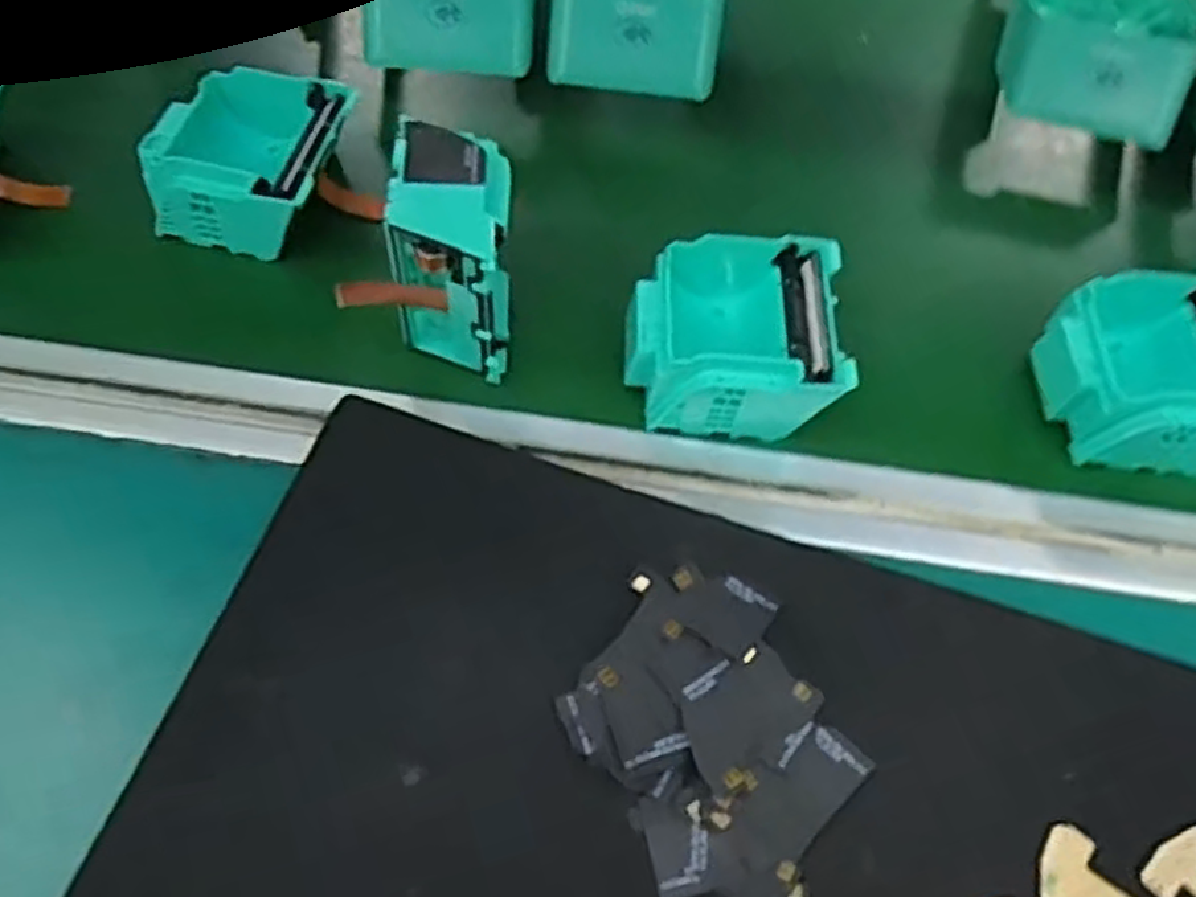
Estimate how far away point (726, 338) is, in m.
0.361
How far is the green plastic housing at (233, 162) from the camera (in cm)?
41.7
